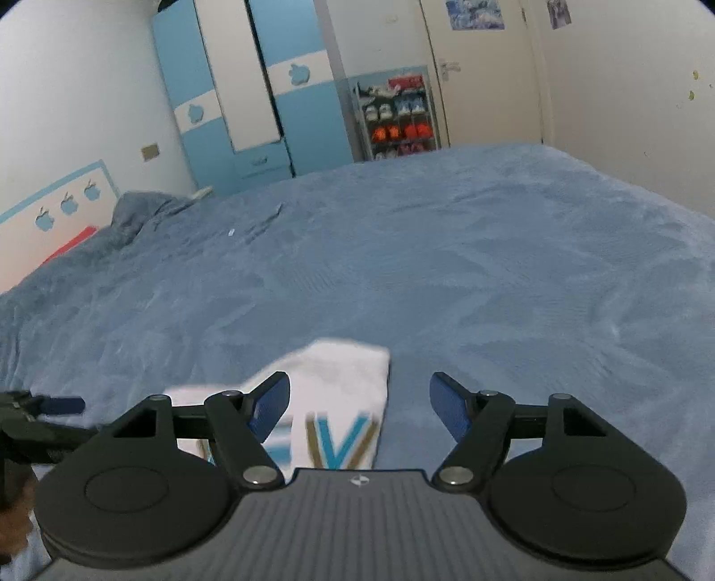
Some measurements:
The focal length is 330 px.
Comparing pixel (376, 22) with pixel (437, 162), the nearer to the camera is pixel (437, 162).
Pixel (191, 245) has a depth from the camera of 32 inches.
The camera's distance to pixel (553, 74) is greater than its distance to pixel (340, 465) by 53 inches.
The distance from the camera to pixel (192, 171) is 79 inches.
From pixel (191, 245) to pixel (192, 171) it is 61 inches.
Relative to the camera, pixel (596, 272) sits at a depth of 12 inches.
